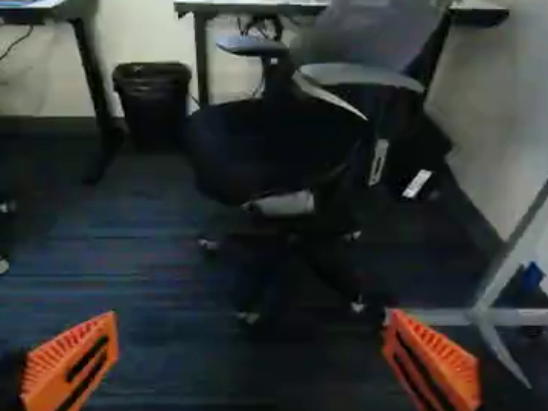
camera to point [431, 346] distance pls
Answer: Maybe 5.8 in.
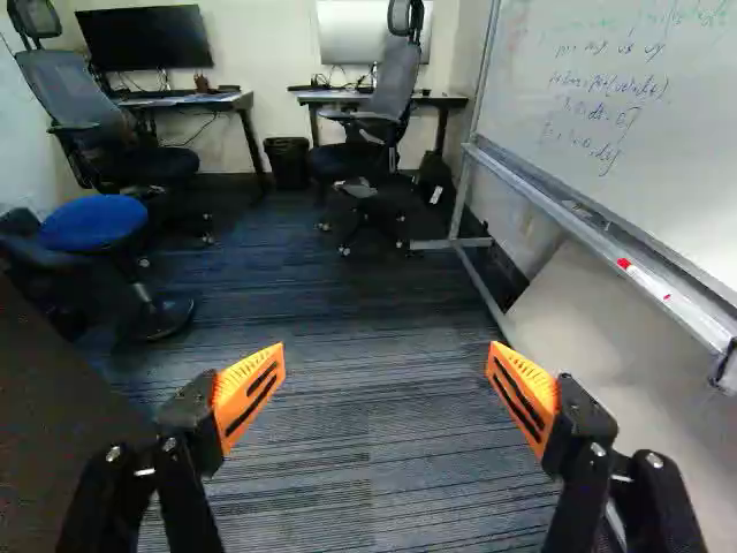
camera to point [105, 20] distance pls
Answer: Maybe 66.8 in.
